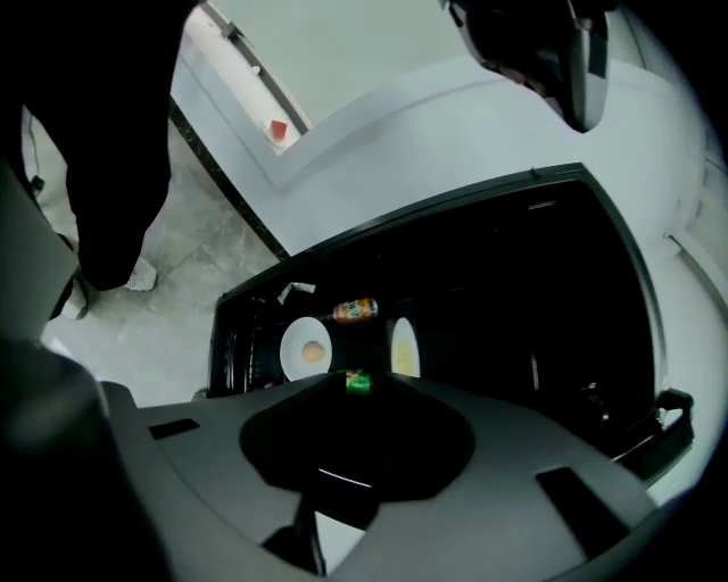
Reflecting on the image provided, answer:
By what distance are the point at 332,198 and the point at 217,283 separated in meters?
0.579

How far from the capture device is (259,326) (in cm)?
64.1

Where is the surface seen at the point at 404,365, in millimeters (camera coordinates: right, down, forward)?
(66, 123, 256)

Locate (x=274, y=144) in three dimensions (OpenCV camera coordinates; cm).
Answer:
(-32.9, -53.6, 48.4)

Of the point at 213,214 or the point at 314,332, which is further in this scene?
the point at 213,214

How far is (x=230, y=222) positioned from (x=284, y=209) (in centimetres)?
29.0

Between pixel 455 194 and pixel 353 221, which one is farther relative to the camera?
pixel 353 221

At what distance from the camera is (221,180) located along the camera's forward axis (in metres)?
0.584

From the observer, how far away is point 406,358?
0.277 meters

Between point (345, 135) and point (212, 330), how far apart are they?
0.831 m

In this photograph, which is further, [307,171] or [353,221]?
[353,221]

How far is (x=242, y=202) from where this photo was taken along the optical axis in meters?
0.666

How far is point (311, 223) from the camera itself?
27.93 inches

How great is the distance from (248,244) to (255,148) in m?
0.439

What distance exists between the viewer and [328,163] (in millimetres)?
525

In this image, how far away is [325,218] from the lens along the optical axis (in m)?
0.686

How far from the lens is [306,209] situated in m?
0.667

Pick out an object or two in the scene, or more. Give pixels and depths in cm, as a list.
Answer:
- orange-labelled bottle (354, 309): 44.8 cm
